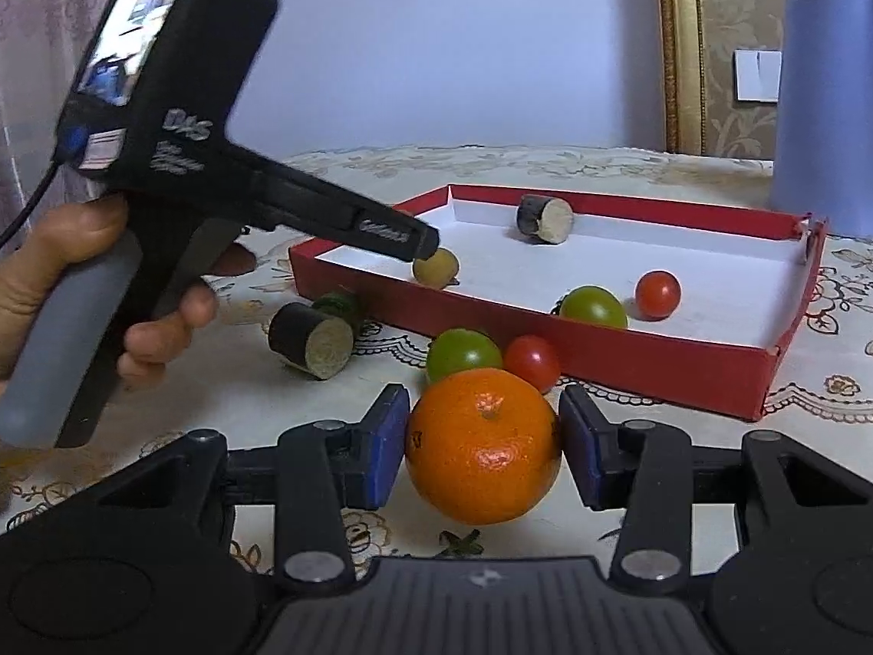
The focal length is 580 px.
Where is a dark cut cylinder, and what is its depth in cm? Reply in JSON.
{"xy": [313, 343], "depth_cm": 28.1}
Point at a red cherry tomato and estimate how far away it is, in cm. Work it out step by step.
Pixel: (658, 294)
Endpoints: (658, 271), (658, 319)
Apparent span = 319 - 271 = 48 px
Real span: about 2.7 cm
Distance = focal length * real span / apparent span = 580 * 2.7 / 48 = 32.6 cm
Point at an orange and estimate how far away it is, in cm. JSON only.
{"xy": [483, 450], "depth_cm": 11.9}
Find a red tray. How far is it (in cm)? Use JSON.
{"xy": [743, 266], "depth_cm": 36.4}
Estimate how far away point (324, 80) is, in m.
1.220
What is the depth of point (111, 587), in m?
0.045
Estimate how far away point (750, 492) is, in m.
0.074
